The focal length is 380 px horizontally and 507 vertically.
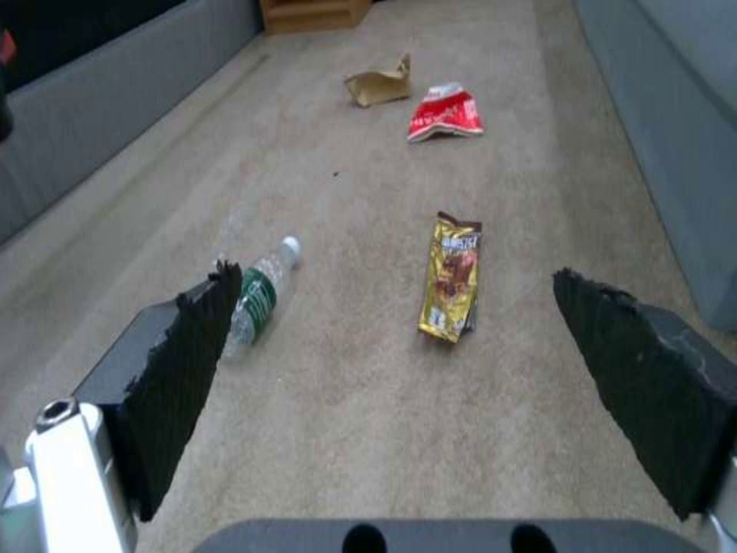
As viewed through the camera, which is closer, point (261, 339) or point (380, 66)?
point (261, 339)

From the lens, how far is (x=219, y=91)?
122.2 cm

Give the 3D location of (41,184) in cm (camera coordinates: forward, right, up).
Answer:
(84.1, -74.5, 15.9)

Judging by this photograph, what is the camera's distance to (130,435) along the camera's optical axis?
0.220 ft

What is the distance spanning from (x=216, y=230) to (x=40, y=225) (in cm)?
44.9

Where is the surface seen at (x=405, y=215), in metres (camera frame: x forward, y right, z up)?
(0.667, 0.064, 0.084)

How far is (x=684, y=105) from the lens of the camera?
489mm

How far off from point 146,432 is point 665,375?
108 mm

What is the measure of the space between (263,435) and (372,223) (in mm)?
335

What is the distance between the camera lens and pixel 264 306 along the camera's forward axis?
520mm

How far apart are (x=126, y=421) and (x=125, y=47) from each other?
1240 millimetres

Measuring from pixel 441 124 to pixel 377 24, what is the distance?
2.753 feet

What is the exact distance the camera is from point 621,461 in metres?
0.37

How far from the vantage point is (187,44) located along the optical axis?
1.22 metres

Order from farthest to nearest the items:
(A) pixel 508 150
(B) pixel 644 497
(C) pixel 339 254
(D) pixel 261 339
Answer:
(A) pixel 508 150 → (C) pixel 339 254 → (D) pixel 261 339 → (B) pixel 644 497

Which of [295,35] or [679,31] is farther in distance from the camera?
[295,35]

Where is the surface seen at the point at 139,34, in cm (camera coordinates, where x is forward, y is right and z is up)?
(105.5, -65.6, 52.0)

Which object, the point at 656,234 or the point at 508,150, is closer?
the point at 656,234

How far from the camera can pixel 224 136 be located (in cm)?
99.7

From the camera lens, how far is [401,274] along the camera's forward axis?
577 mm

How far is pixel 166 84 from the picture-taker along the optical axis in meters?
1.15

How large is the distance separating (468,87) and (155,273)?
0.80 metres

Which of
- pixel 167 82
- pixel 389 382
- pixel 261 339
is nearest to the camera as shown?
pixel 389 382
